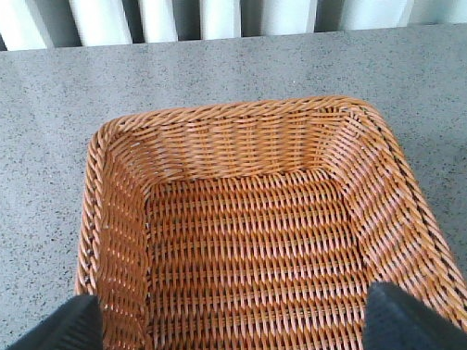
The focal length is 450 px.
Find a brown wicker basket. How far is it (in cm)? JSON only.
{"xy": [115, 149], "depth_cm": 37.4}
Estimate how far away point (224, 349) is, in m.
0.32
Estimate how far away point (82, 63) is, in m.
0.53
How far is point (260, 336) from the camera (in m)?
0.32
